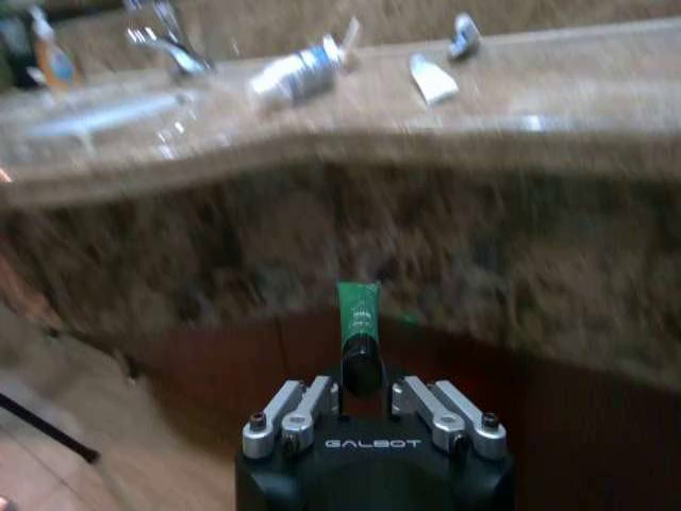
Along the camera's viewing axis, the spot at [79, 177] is 37.1 cm out.
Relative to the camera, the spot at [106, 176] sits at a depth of 36.9 cm.
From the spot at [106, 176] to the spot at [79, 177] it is 3.1 cm.
